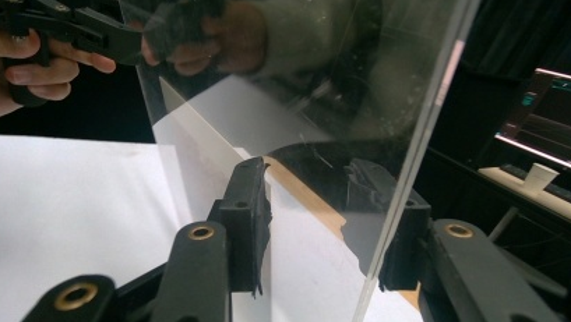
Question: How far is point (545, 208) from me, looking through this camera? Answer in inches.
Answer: The camera is 36.3 in from point (545, 208).

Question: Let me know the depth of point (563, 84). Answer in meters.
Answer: Roughly 1.244 m from the viewpoint.

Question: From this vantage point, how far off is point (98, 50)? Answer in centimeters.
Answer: 20.3 cm or so.

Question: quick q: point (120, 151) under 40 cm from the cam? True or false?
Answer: False.

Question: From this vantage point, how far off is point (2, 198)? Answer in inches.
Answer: Maybe 13.5 in.

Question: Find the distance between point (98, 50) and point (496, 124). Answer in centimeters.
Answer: Estimated: 167.0 cm.

